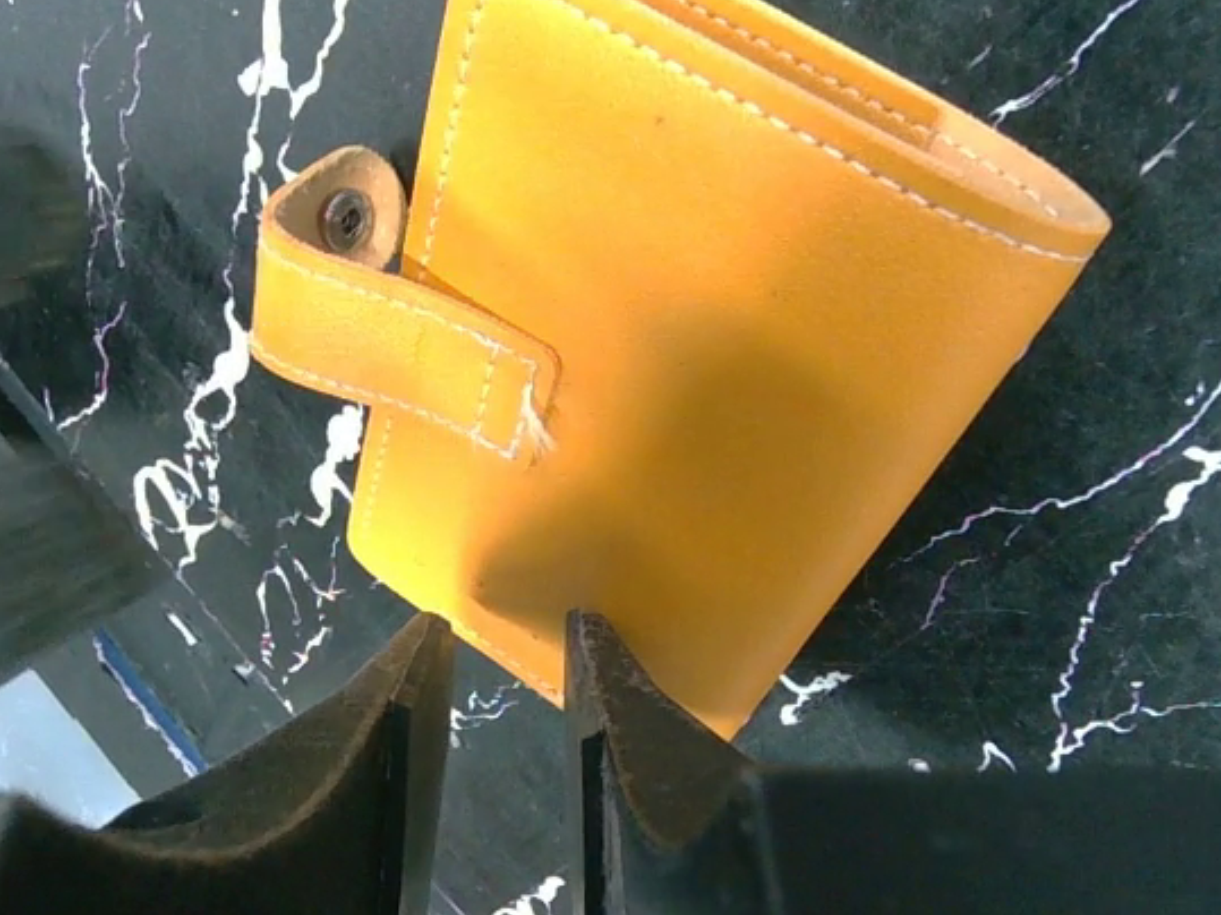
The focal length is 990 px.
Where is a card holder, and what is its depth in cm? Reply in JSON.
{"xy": [735, 257], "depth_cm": 10.8}
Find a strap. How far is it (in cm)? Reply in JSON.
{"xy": [363, 336], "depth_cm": 13.2}
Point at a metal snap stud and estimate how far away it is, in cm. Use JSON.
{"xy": [349, 207], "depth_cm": 14.4}
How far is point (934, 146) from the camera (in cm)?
10.5
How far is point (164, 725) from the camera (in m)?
0.309
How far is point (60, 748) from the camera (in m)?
0.378
